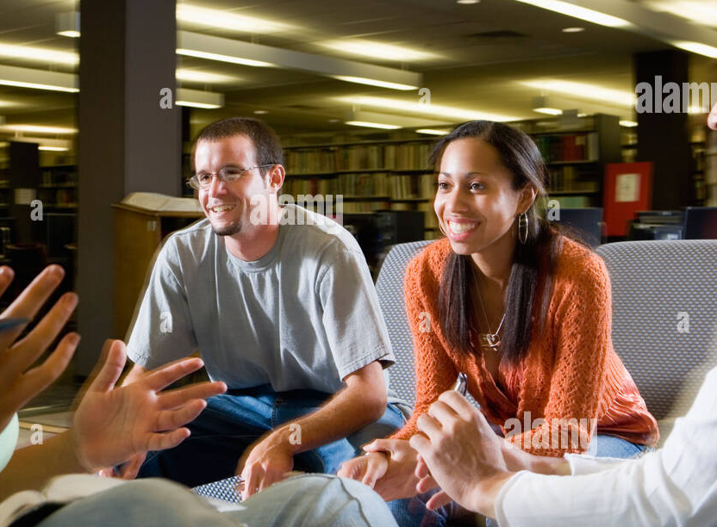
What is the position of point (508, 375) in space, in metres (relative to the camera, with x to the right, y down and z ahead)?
(0.22, 0.16, 1.48)

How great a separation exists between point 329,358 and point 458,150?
390mm

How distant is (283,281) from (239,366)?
0.16 m

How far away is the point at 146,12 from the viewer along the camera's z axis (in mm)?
4277

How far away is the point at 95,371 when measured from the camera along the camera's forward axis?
37.9 inches

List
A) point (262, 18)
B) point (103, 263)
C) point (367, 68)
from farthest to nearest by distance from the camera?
point (367, 68) > point (262, 18) > point (103, 263)

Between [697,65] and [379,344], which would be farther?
[697,65]

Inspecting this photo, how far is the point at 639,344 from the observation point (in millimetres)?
1581

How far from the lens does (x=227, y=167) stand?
1698 millimetres

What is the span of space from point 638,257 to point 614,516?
35.0 inches

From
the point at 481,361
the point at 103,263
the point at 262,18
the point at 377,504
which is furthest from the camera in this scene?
the point at 262,18

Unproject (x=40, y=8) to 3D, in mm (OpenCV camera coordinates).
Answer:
(-2025, -1631, 6214)

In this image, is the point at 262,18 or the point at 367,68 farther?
the point at 367,68

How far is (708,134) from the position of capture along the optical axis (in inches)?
294

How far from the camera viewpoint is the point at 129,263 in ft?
13.9

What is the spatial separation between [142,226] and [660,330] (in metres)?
2.98

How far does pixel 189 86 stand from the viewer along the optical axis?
9.34 meters

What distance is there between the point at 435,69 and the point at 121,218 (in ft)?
17.3

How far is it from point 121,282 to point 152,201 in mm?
385

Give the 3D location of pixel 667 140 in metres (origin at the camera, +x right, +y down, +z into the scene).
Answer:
(2.39, -0.95, 7.86)

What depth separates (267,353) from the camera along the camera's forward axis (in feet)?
5.40

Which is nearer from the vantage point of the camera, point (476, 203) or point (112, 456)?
point (112, 456)

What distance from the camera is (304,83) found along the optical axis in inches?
366
